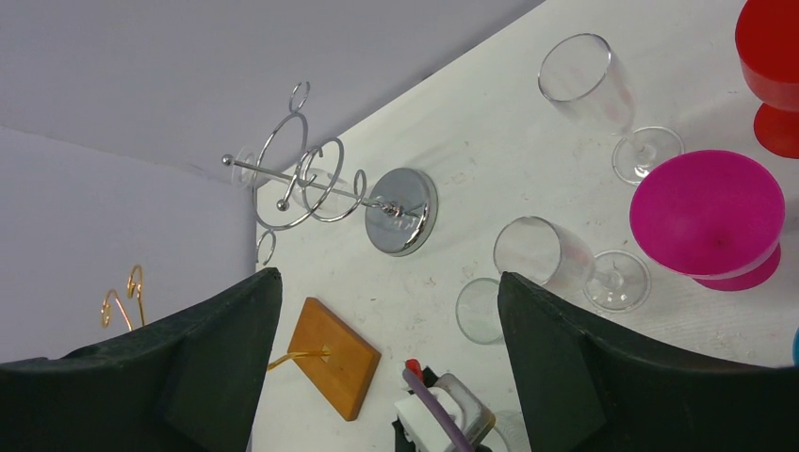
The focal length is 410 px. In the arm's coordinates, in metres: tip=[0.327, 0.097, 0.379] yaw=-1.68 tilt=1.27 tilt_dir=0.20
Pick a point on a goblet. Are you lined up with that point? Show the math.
Goblet: at (583, 84)
Where the gripper would land, going straight down: (647, 315)
Offset right in the image ≈ 0.021 m (as if seen from straight overhead; perspective puts the point's pixel left of the landing spot)
Offset up in the image ≈ 0.166 m
Image right, in the arm's axes = (cos(yaw), sin(yaw)) = (cos(-1.68), sin(-1.68)) = (-0.109, -0.994)
Image up, in the arm's axes = (-sin(yaw), cos(yaw)) = (0.994, -0.109)
Move = offset right * image right + offset up * image up = 0.021 * (-0.109, -0.994) + 0.166 * (0.994, -0.109) = (0.163, -0.039) m
Goal = tip + move = (0.327, 0.097) + (0.163, -0.039) = (0.490, 0.058) m
Distance to move = sqrt(0.163^2 + (-0.039)^2) = 0.168 m
Lined up (within 0.02 m)? 0.168 >= 0.02, so no
